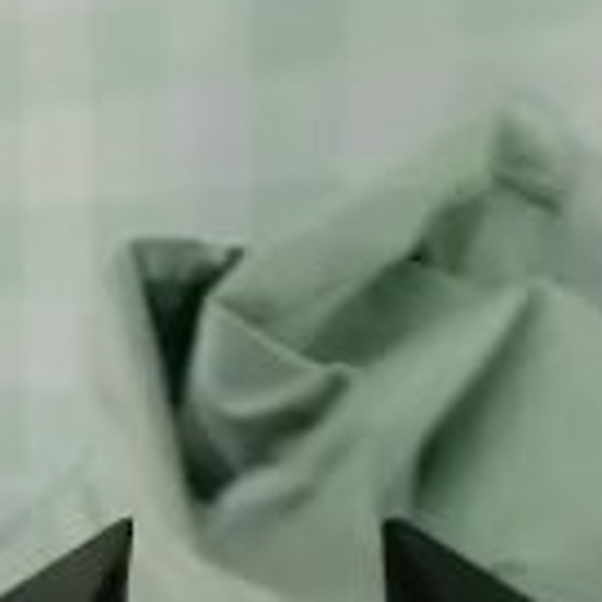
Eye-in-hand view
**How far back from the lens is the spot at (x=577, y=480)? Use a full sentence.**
In camera coordinates, the spot at (x=577, y=480) has a depth of 29.2 centimeters.

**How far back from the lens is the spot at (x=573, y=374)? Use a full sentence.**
In camera coordinates, the spot at (x=573, y=374) has a depth of 29.2 centimeters.

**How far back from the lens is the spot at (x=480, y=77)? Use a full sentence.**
In camera coordinates, the spot at (x=480, y=77) has a depth of 31.4 centimeters.

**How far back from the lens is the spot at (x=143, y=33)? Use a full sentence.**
In camera coordinates, the spot at (x=143, y=33) has a depth of 38.3 centimeters.

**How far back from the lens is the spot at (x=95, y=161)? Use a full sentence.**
In camera coordinates, the spot at (x=95, y=161) has a depth of 39.9 centimeters.

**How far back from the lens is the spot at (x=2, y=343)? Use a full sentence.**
In camera coordinates, the spot at (x=2, y=343) has a depth of 43.5 centimeters.

